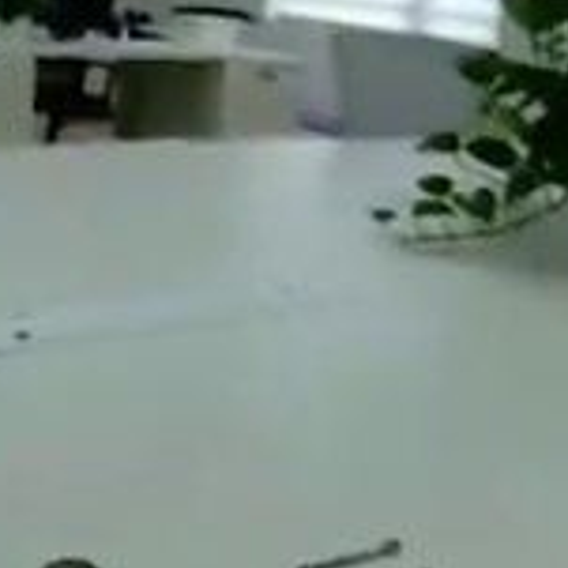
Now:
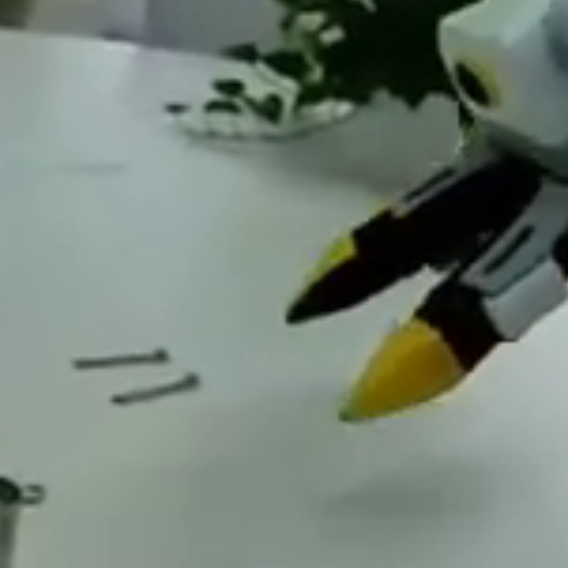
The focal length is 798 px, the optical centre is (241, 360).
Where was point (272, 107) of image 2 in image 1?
[484, 203]
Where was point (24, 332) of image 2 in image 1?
[233, 536]
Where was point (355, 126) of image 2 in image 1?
out of view
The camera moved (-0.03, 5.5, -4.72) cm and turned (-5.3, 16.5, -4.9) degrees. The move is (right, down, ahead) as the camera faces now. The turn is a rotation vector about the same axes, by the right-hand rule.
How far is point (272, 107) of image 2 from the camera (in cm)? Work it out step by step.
Match in image 1: (484, 203)
Lens distortion: too large to triangulate
Depth by eye ≈ 80.4 cm
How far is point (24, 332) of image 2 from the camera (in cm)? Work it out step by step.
Match in image 1: (233, 536)
Lens distortion: too large to triangulate
Depth by eye ≈ 38.3 cm
